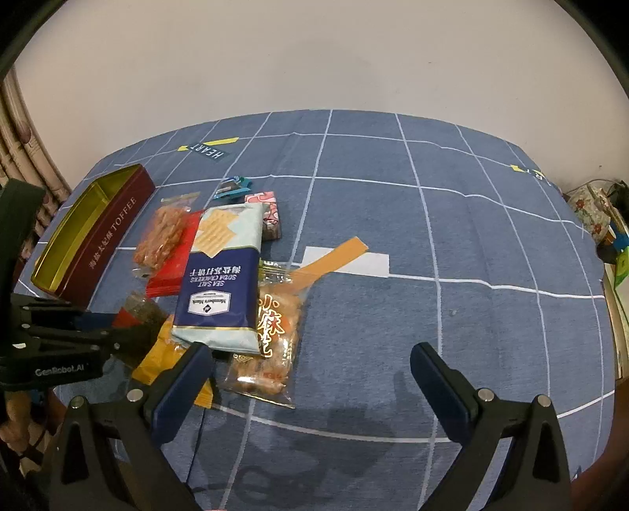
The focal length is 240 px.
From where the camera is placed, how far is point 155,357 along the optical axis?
0.14 m

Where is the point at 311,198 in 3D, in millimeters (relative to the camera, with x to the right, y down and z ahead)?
(2, -79, 253)

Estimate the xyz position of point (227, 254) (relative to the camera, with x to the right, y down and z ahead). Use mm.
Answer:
(-59, -12, 166)

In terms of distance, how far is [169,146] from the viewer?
0.41 meters

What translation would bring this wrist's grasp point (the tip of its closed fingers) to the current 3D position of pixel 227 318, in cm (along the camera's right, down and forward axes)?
(-5.1, -0.8, 1.0)

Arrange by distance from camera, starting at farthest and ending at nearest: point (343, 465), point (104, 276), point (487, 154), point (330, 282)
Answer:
point (487, 154) > point (104, 276) > point (330, 282) > point (343, 465)

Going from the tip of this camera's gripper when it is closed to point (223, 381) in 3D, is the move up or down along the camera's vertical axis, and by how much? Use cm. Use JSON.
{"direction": "down", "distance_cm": 3.7}

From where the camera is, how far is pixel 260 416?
0.463 feet

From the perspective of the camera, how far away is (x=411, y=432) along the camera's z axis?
0.12 metres

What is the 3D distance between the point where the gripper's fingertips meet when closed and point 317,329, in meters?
0.04

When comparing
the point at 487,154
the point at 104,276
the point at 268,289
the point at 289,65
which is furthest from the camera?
the point at 289,65

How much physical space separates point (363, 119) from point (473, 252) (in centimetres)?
31.7

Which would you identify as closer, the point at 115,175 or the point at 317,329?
the point at 317,329

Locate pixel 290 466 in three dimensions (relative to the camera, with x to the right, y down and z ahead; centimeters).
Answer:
(-1.3, 12.8, 12.0)

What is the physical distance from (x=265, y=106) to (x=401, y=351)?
1.662 feet

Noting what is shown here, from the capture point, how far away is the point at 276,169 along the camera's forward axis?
293mm

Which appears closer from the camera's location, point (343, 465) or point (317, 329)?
point (343, 465)

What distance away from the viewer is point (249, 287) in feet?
0.50

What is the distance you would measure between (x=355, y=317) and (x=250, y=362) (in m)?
0.08

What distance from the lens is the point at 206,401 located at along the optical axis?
13.4 centimetres

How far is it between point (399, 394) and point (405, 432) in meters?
0.03

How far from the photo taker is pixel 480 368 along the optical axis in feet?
0.46

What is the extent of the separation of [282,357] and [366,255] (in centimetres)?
11.2

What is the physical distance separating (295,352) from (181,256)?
0.14 m

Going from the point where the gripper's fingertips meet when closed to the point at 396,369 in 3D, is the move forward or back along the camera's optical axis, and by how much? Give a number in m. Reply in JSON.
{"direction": "forward", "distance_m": 0.021}

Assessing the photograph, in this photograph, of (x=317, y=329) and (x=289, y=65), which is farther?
(x=289, y=65)

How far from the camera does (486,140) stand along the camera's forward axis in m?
0.33
